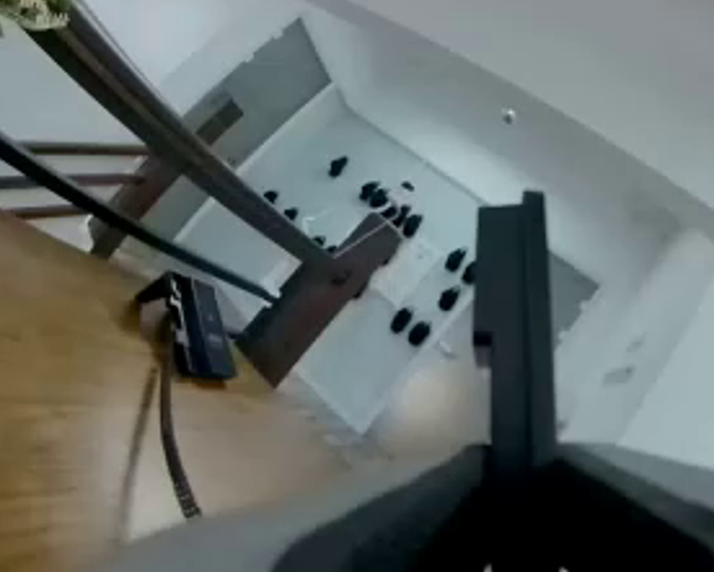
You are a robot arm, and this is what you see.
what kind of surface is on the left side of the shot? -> It's a light brown, wood-look surface.
What's the distance from my viewpoint to the spot at [681, 195]? [m] -> About 1.38 metres
which is nearer, the point at [203, 332] or the spot at [216, 192] -> The point at [203, 332]
Give me the range from the camera to the spot at [671, 89]. [m] -> About 1.47 metres
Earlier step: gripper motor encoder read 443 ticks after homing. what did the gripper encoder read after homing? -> 443 ticks
Is the spot at [500, 45] more distant from the camera than 4 metres? -> No
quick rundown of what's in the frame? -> A small device with a cord, some dark bars, part of a gripper, and a group of dark chair-like shapes further off.
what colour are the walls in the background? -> white or pale grey
